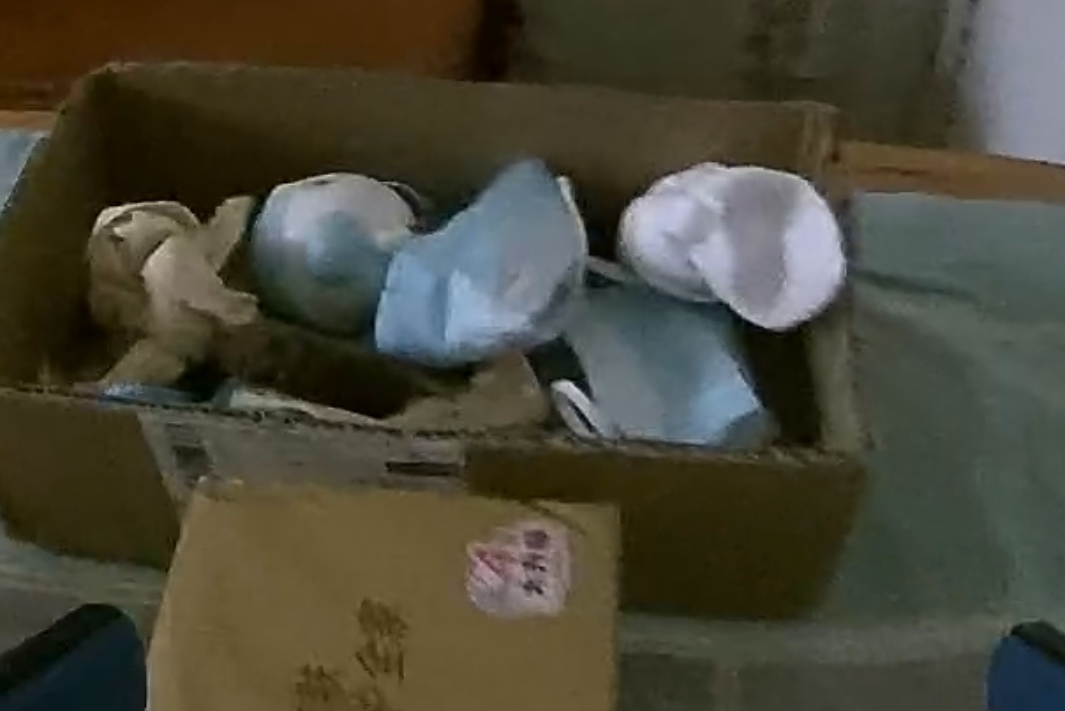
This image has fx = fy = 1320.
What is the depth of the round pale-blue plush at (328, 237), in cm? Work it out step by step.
Actual size ≈ 4.4 cm
Edges: (292, 321), (356, 173)
Size in pixels = √((356 - 292)² + (321 - 173)²) = 161 px
Distance = focal length × actual size / size in pixels = 1320 × 4.4 / 161 = 36.1 cm
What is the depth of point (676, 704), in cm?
31.1
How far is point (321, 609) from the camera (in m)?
0.26
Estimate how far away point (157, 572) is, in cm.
33.5
